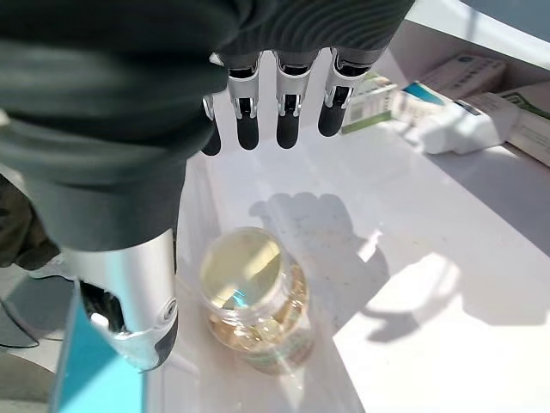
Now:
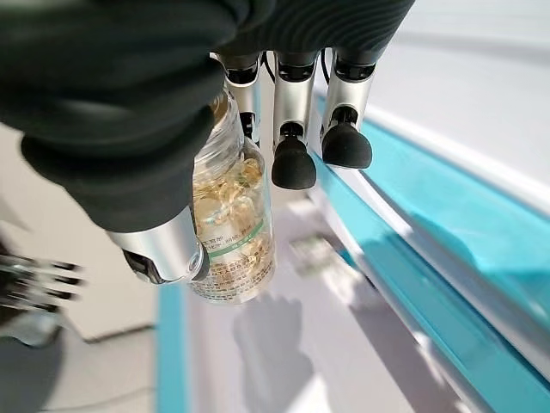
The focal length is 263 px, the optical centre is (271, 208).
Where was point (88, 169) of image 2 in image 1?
on the gripper
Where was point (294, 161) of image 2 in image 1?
moved
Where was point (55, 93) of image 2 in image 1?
on the gripper
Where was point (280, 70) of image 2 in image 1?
on the gripper
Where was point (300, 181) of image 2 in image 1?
moved
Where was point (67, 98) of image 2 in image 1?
on the gripper
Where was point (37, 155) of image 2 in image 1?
on the gripper
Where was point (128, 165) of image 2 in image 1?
on the gripper
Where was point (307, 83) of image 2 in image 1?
on the gripper
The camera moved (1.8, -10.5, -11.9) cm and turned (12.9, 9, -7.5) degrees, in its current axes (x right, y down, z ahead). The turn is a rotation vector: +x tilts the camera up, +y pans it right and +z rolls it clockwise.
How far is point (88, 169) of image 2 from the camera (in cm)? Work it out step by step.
In image 1: it moves with the camera, so can't triangulate
Depth by eye ≈ 4.8 cm
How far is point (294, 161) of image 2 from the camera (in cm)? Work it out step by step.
In image 1: it moved, so can't triangulate
Depth by eye ≈ 11.9 cm
